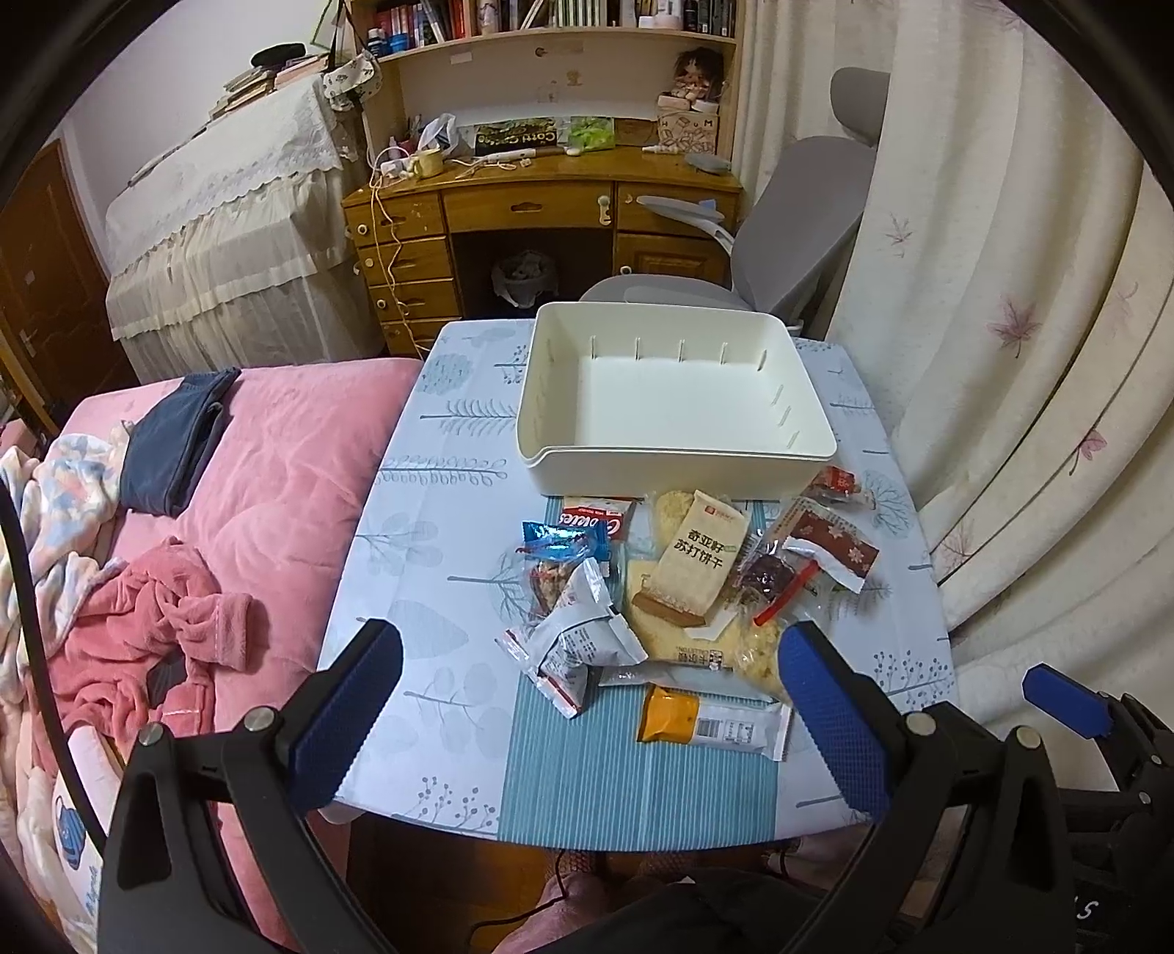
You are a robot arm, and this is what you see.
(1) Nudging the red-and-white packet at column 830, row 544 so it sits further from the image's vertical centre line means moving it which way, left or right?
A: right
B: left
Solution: A
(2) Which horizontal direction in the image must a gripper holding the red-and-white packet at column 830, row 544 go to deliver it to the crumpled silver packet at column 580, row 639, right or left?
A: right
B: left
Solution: B
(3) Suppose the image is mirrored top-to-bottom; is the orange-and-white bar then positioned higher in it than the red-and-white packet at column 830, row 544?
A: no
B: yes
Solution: B
